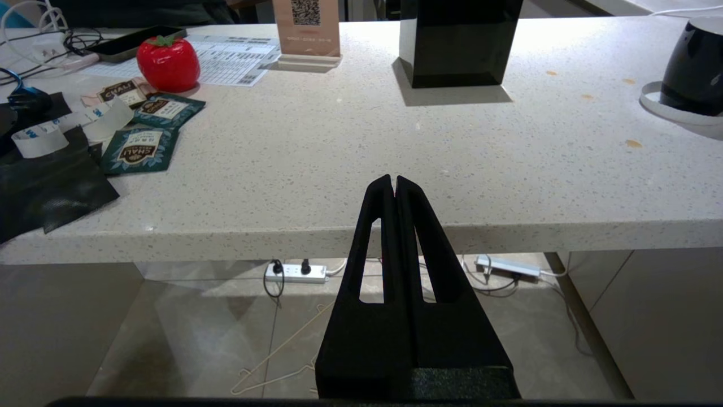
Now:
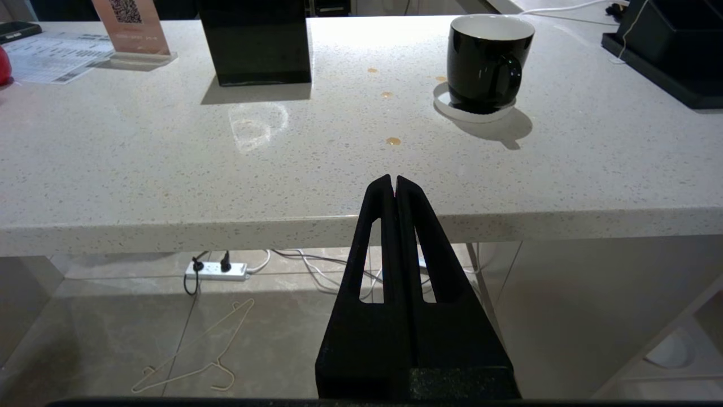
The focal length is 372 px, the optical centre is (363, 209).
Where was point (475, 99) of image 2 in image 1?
[705, 101]
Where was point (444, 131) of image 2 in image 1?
[676, 134]
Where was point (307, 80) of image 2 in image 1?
[497, 82]
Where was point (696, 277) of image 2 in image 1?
out of view
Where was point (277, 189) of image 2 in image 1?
[556, 192]
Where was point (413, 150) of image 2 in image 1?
[661, 153]
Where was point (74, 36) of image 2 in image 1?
[221, 39]
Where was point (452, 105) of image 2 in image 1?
[671, 107]
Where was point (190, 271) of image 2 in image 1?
[269, 273]
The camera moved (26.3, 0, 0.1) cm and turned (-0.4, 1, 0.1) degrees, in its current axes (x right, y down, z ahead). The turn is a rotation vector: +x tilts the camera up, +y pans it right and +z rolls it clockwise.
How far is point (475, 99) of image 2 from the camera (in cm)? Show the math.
Match in image 1: (705, 101)
Lens distortion: small
With the camera's turn undone = (705, 101) rotated by (0.4, -1, -0.1) degrees = (694, 99)
Shift in x = 694 - 475 = 219 px
Pixels from centre = 694 - 363 = 331 px
Depth = (focal length * move right - pixels from centre * move ahead) / shift = (372 * 26.3 - 331 * 0.1) / 219 = (9783.6 - 33.1) / 219 = 9750.5 / 219 = 44.5 cm
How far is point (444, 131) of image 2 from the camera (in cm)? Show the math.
Match in image 1: (676, 134)
Lens distortion: small
With the camera's turn undone = (676, 134) rotated by (0.4, -1, -0.1) degrees = (665, 132)
Shift in x = 665 - 444 = 221 px
Pixels from centre = 665 - 363 = 302 px
Depth = (focal length * move right - pixels from centre * move ahead) / shift = (372 * 26.3 - 302 * 0.1) / 221 = (9783.6 - 30.2) / 221 = 9753.4 / 221 = 44.1 cm
